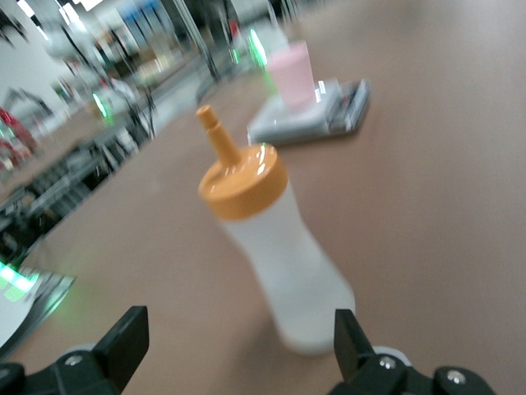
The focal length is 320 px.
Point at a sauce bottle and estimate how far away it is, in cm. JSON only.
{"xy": [276, 256], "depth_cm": 20.4}
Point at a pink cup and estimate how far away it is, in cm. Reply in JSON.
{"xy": [293, 74], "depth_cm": 50.6}
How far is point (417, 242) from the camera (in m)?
0.293
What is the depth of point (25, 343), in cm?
42.1
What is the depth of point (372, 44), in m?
0.773
